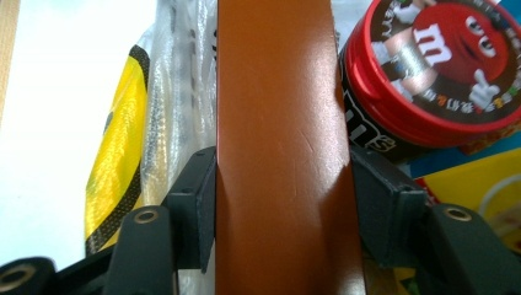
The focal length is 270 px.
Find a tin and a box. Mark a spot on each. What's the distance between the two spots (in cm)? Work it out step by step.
Tin: pixel (430, 68), depth: about 8.7 cm
Box: pixel (279, 123), depth: about 8.8 cm
Gap across the image: about 5.3 cm
Depth gap = 8.8 - 8.7 = 0.1 cm
Straight-line distance = sqrt(gap across the image^2 + depth gap^2) = sqrt(5.3^2 + 0.1^2) = 5.3 cm
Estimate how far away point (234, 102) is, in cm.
8.9
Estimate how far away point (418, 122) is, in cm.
8.6
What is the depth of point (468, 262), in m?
0.049
